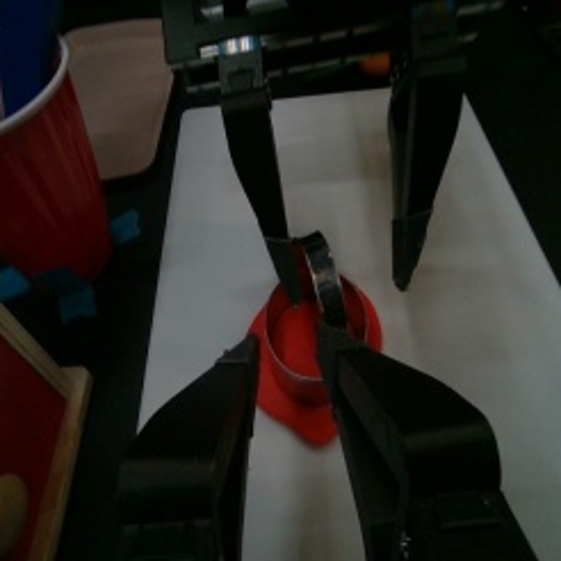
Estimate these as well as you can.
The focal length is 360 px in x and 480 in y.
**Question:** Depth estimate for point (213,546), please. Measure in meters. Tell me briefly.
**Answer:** The distance between the lens and point (213,546) is 0.07 metres.

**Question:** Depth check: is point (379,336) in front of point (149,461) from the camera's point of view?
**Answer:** no

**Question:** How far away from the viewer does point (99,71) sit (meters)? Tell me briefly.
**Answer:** Point (99,71) has a depth from the camera of 0.41 metres.

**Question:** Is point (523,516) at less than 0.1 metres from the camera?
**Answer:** no

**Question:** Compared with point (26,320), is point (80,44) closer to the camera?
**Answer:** no

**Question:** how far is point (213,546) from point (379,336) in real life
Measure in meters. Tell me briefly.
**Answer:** The distance from point (379,336) to point (213,546) is 0.18 metres.

